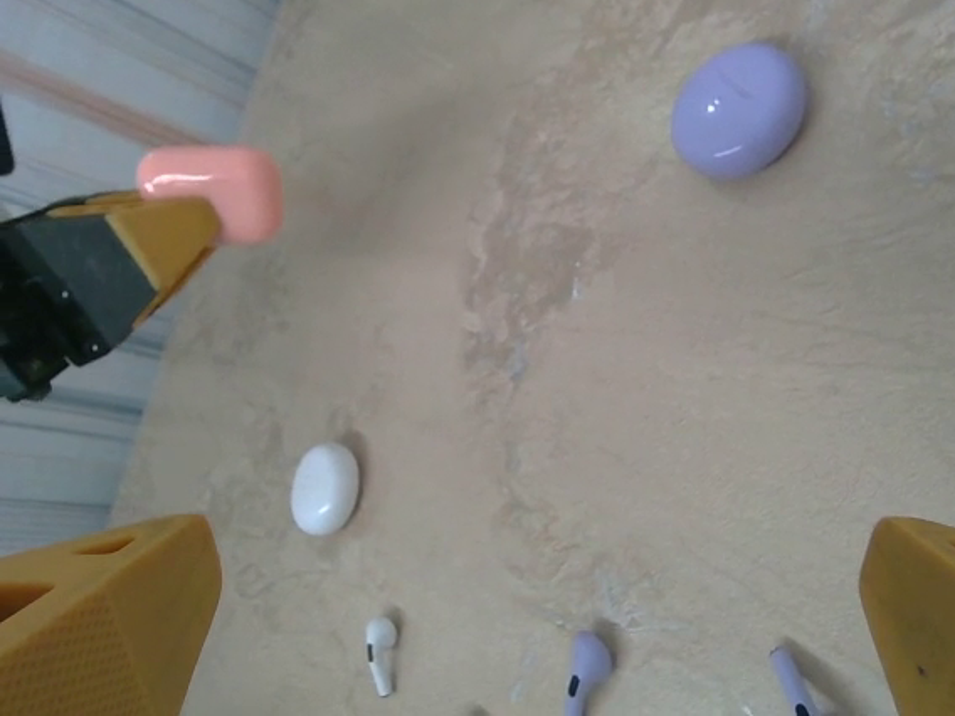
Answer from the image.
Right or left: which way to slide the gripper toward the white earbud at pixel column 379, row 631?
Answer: Left.
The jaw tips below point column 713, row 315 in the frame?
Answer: Yes.
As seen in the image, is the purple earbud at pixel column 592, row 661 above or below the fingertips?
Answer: Below.
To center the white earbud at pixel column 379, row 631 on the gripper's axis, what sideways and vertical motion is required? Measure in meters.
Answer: Left by 0.073 meters, down by 0.196 meters.
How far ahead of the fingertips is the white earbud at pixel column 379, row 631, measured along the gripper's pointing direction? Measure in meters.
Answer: 0.134 meters.
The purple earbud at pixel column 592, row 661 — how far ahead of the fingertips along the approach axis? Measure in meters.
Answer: 0.075 meters.
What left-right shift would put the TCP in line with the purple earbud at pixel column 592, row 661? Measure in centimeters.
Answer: Right by 1.8 centimeters.
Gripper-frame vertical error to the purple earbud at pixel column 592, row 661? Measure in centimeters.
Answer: Down by 13.1 centimeters.
